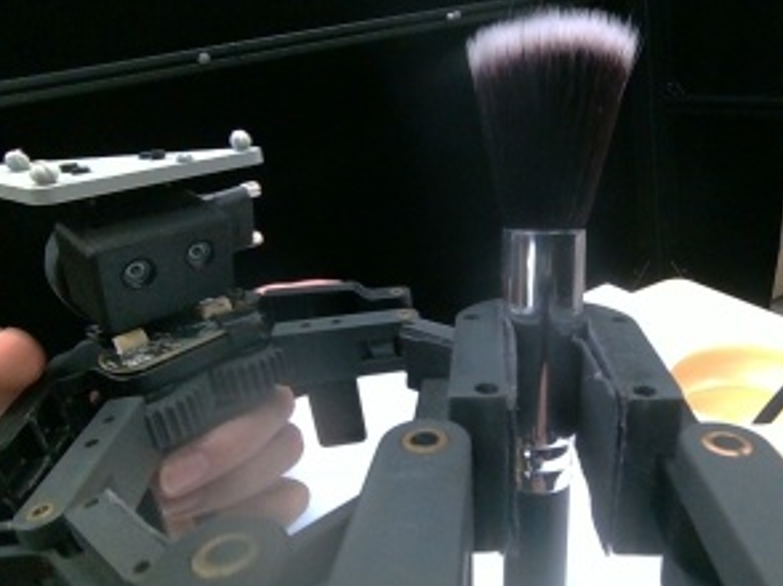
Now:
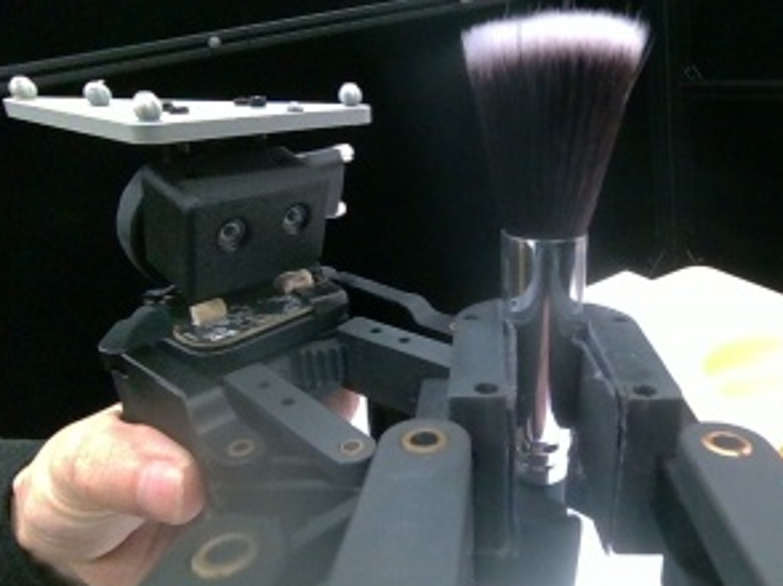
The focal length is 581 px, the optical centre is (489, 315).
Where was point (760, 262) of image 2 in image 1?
[740, 273]
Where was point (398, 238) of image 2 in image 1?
[385, 250]
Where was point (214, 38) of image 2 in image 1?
[203, 54]
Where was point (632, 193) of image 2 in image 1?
[617, 205]
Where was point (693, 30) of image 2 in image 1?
[675, 47]
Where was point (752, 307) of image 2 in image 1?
[729, 319]
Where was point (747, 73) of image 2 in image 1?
[727, 88]
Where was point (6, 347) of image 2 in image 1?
out of view
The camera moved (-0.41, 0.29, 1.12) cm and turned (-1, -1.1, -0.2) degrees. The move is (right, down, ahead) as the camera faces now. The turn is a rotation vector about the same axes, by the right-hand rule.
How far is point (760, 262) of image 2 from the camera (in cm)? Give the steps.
Match in image 1: (740, 273)
Lens distortion: small
Without the rotation = (740, 273) rotated by (1, 1.1, 0.2) degrees = (754, 263)
Parallax in x = 754 − 760 = -6 px, too small to triangulate
Estimated depth ≈ 143.1 cm
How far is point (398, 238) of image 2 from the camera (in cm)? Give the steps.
Match in image 1: (385, 250)
Lens distortion: small
Without the rotation = (385, 250) rotated by (1, 1.1, 0.2) degrees = (397, 240)
Parallax in y = 240 − 238 = 2 px, too small to triangulate
Estimated depth ≈ 132.4 cm
